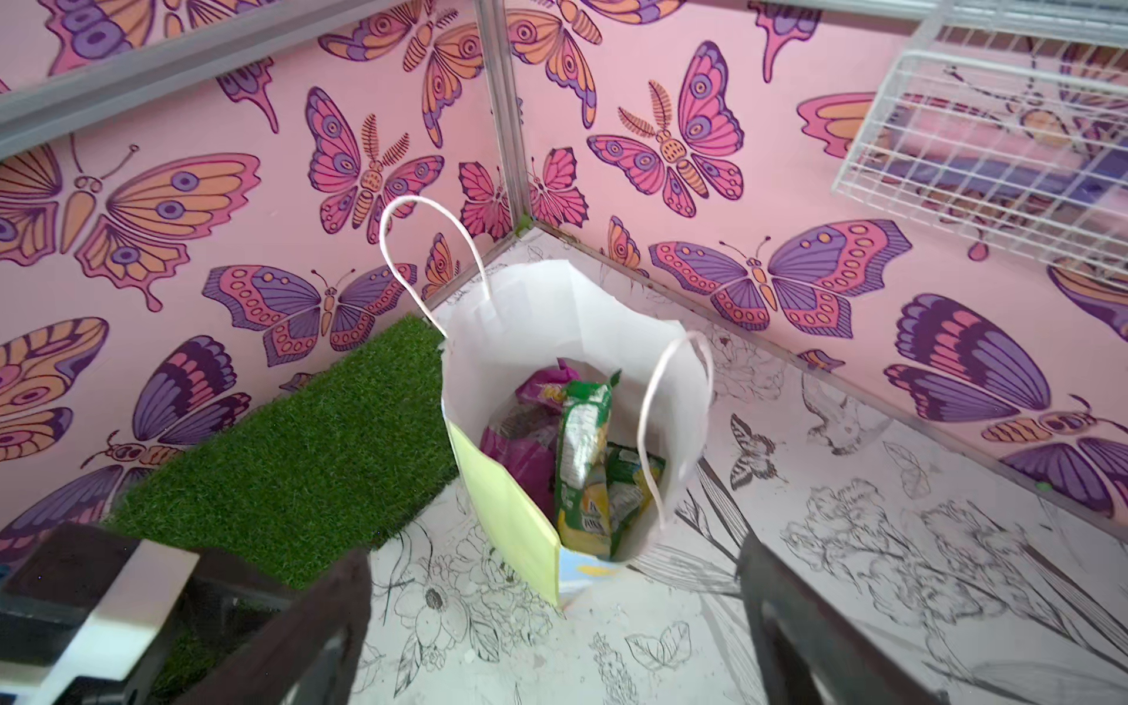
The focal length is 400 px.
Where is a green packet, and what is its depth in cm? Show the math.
Pixel: (581, 449)
Edge pixels: (556, 463), (604, 465)
Span in pixels = √((604 - 556)² + (465 - 463)²) = 48 px
Physical span ≈ 3.7 cm
Depth = focal length · physical span / span in pixels = 400 · 3.7 / 48 = 30.8 cm
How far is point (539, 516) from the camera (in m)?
0.23
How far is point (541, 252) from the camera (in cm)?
75.5
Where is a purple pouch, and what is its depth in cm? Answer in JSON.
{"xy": [519, 436], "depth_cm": 39.6}
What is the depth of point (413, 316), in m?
0.67
